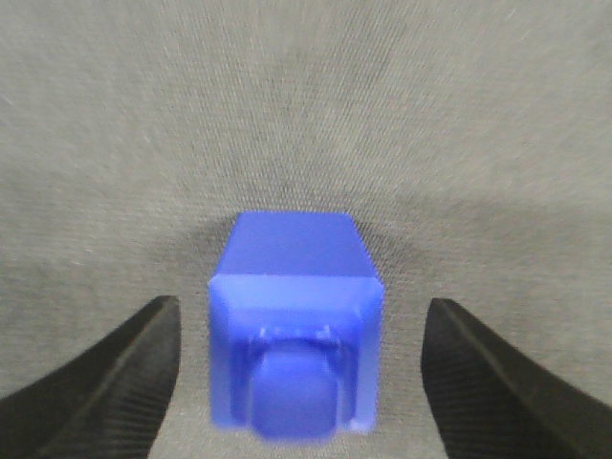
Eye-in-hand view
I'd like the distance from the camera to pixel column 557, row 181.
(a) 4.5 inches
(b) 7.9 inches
b
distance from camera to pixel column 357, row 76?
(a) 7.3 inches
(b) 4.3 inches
a
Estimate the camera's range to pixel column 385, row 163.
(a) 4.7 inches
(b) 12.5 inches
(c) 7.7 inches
c
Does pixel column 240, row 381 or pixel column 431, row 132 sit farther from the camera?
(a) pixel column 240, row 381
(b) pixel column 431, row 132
b
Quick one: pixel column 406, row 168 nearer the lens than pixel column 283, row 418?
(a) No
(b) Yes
a
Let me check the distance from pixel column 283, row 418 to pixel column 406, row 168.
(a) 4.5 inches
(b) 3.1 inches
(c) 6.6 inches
a
